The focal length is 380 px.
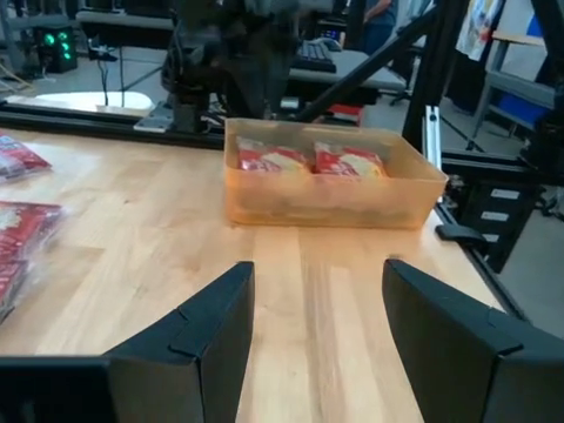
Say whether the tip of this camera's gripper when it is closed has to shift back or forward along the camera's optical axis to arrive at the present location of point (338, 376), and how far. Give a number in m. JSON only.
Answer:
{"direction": "forward", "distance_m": 0.152}

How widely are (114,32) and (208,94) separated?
0.480m

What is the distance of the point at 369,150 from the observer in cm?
54.2

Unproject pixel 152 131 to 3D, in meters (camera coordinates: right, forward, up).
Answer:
(-0.204, 0.599, 0.126)

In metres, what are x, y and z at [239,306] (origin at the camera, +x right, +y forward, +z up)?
(-0.010, 0.086, -0.021)

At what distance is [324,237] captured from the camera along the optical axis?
0.415m

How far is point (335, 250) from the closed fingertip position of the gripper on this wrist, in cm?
29.2

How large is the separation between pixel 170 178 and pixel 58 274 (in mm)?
213

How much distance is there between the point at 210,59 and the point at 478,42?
4.118 meters

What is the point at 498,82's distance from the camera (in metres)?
3.272

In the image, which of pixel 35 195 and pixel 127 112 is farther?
pixel 127 112

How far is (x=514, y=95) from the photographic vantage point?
3.282 m

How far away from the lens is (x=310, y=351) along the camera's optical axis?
27.9 centimetres

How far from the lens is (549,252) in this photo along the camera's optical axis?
210.2 cm

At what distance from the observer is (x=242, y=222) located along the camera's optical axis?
0.421 metres

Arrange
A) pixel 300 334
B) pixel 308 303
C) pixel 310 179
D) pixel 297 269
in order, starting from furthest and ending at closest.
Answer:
pixel 310 179 → pixel 297 269 → pixel 308 303 → pixel 300 334

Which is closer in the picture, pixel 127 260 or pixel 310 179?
pixel 127 260

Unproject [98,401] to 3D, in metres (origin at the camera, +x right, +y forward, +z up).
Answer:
(-0.017, 0.036, -0.018)

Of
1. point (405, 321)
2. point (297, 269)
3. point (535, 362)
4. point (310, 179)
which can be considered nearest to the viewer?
point (535, 362)

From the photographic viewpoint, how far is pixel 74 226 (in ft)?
1.264

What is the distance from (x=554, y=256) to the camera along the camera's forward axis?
205.7cm

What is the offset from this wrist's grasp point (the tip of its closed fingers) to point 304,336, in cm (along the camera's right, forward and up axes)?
(0.7, 18.1, -7.6)

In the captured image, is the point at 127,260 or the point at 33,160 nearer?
the point at 127,260

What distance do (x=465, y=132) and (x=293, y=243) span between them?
3.792 meters

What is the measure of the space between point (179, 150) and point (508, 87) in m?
3.449

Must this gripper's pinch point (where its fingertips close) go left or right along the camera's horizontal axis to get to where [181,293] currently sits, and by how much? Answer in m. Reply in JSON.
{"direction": "left", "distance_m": 0.094}

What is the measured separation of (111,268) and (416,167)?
370 mm
